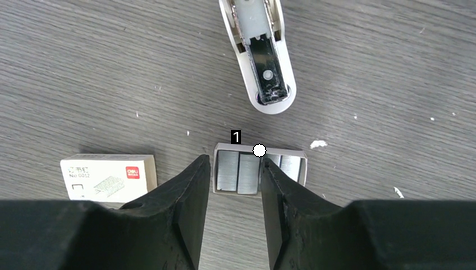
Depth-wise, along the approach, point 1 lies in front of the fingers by 0.3 inches.
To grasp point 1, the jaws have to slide right.
